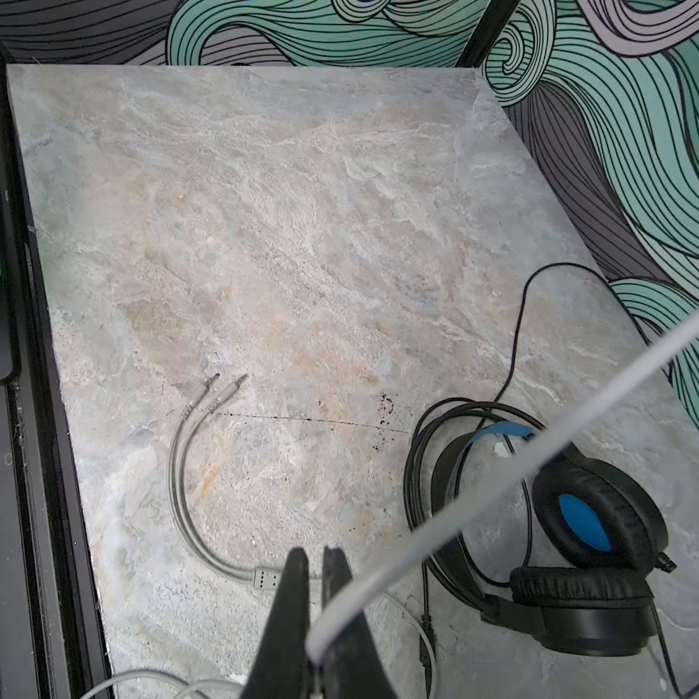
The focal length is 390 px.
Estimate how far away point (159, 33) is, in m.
0.53
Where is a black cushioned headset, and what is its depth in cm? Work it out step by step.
Location: (587, 613)
Endpoints: (550, 648), (631, 478)
Size in pixels = sqrt((631 - 550)^2 + (648 - 478)^2) = 188 px
Actual size: about 15.4 cm
Depth = focal length * actual size / size in pixels = 390 * 15.4 / 188 = 31.9 cm
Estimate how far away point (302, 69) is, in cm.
57.7
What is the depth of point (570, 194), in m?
0.63
